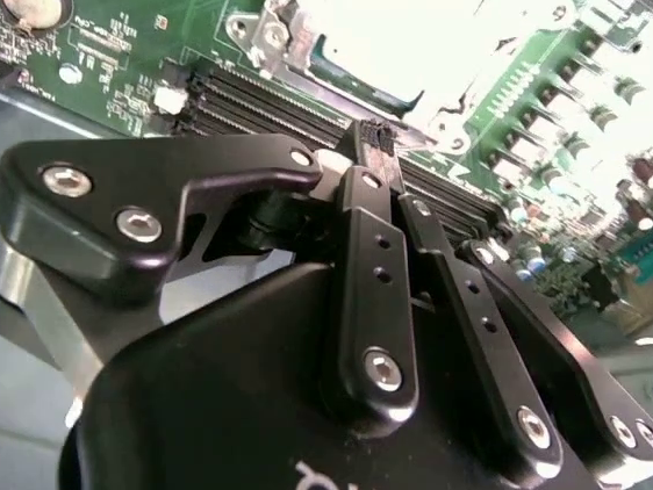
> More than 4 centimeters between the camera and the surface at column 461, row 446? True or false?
True
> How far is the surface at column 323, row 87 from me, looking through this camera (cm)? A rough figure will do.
About 17 centimeters
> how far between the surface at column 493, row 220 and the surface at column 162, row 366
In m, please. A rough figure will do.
About 0.17 meters
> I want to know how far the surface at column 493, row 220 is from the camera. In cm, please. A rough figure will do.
About 20 centimeters
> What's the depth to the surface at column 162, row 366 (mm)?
About 61 millimeters
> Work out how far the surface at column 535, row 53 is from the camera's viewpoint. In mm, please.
About 161 millimeters
